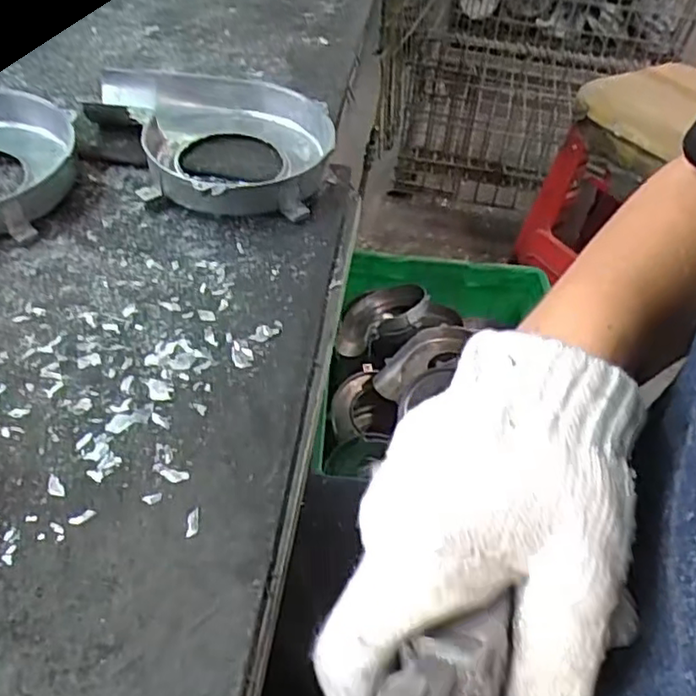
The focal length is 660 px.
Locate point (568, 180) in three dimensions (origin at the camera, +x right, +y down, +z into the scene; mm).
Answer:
(416, -315, 1246)

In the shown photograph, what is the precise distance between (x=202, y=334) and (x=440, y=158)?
132.9 centimetres

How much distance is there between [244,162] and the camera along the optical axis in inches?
20.31

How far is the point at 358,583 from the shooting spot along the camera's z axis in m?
0.195

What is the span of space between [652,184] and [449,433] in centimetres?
18.2

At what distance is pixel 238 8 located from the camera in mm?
713

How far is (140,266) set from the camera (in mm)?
428

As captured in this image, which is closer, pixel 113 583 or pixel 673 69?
pixel 113 583

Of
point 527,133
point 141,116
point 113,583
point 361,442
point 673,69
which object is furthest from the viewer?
point 527,133

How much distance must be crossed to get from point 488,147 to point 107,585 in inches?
57.69

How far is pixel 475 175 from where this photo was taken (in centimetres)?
156.1

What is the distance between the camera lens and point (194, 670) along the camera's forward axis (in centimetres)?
25.7

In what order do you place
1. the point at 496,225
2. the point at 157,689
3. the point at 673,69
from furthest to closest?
the point at 496,225 > the point at 673,69 > the point at 157,689

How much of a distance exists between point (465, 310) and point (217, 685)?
41.63 inches

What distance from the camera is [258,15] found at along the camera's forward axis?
710 millimetres

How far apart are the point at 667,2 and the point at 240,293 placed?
69.44 inches

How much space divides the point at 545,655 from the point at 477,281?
1.057 meters

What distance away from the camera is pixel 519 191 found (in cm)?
157.8

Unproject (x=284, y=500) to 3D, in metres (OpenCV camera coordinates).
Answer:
(-0.031, 0.073, 0.317)

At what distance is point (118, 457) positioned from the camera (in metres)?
0.324

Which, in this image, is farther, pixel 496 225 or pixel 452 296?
pixel 496 225

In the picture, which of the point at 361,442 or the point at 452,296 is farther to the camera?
the point at 452,296

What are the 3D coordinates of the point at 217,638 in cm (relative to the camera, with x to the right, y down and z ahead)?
(-5.2, 11.7, 26.6)
